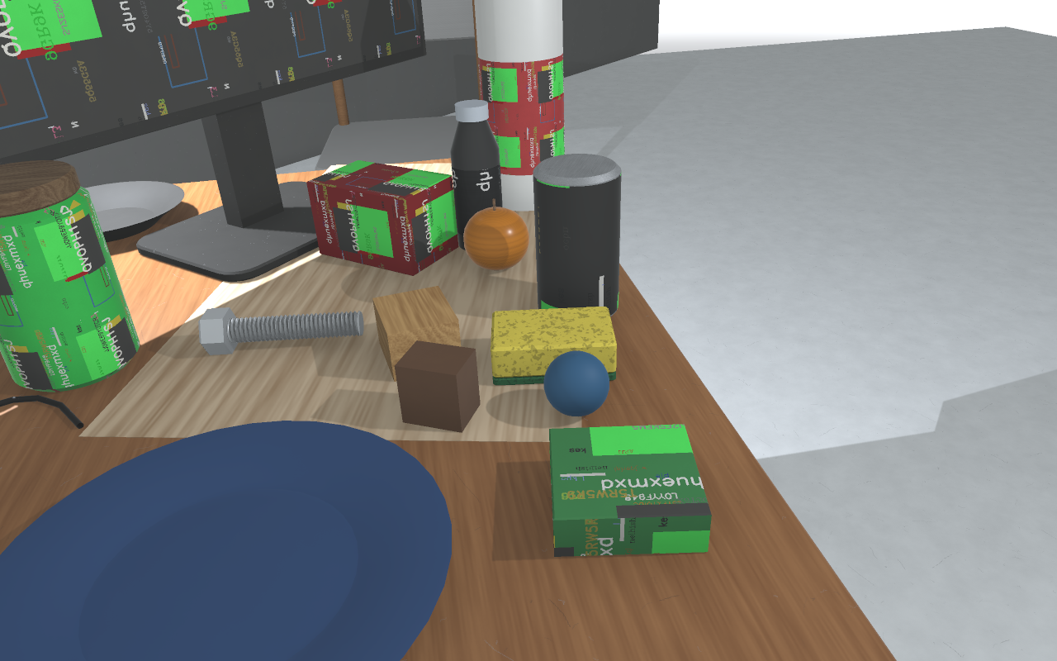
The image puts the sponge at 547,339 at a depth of 0.531 m.
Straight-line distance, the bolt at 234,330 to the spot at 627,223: 2.105 m.
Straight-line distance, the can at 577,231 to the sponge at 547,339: 0.088 m.
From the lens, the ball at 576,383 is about 0.477 m away.
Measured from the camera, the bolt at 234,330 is 0.583 m away.
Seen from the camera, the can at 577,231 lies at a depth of 0.563 m.
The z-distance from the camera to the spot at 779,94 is 4.051 m.
